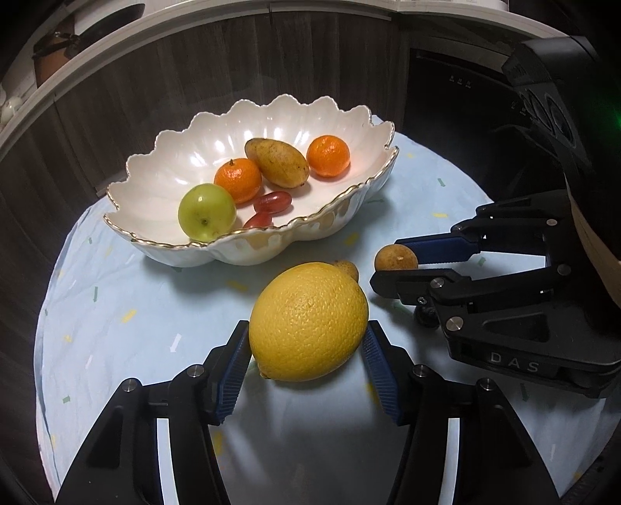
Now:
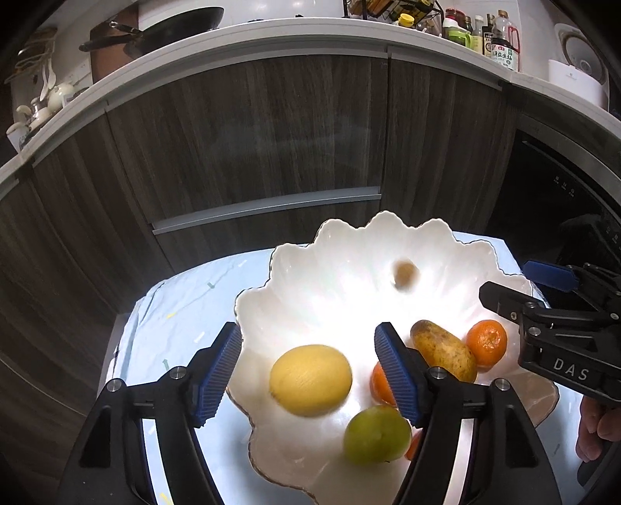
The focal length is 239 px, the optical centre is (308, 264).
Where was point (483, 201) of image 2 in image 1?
[393, 119]
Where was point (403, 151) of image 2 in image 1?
[295, 82]
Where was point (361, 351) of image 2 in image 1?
hidden
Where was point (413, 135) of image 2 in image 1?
[302, 67]
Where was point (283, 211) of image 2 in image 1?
hidden
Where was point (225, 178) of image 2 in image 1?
[149, 133]
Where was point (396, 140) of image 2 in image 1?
[287, 74]
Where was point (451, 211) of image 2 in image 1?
hidden
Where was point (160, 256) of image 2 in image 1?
hidden
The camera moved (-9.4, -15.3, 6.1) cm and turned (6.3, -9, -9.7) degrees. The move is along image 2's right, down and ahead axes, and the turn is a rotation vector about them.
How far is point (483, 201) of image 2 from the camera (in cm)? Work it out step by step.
Same point in image 1: (393, 119)
Lens distortion: too large to triangulate
Depth ≈ 58.2 cm
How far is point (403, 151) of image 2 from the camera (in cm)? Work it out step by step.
Same point in image 1: (295, 82)
Lens distortion: too large to triangulate
Depth ≈ 46.6 cm
